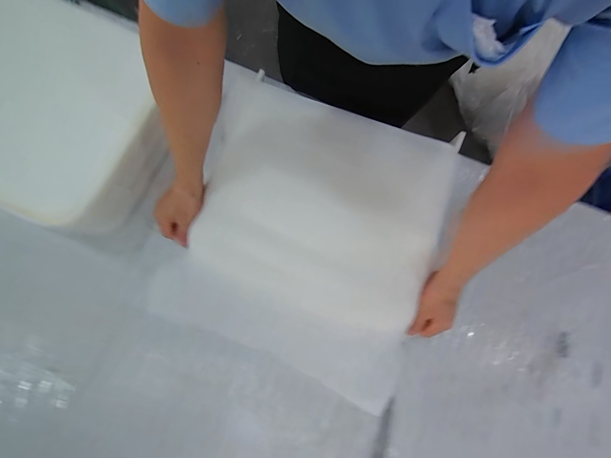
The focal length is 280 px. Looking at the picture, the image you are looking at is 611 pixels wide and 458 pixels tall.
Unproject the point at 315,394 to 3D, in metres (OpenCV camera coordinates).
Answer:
(0.018, 0.312, 0.530)

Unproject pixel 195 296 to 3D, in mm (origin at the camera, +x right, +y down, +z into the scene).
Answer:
(-213, 131, 547)

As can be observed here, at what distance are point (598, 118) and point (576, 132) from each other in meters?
0.016

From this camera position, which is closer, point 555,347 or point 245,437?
point 245,437

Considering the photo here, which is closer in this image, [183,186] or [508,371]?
[183,186]

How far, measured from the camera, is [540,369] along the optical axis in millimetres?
564

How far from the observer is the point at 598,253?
0.618 meters

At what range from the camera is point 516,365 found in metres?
0.564

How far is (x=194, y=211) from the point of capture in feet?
1.770

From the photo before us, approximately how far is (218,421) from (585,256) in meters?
0.834

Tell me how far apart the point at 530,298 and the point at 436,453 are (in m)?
0.366

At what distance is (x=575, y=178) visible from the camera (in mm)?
288

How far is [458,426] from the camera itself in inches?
20.79

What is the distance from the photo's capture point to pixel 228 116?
0.580 m

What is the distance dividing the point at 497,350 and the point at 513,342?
3.9 centimetres

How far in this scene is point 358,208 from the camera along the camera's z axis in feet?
1.822

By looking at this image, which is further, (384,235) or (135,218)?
(135,218)

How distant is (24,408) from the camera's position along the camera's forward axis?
0.515m

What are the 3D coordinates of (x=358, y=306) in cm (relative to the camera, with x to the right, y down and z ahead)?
(9.9, 14.5, 52.8)

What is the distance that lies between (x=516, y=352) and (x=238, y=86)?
30.80 inches

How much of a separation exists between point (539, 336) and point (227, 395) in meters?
0.641
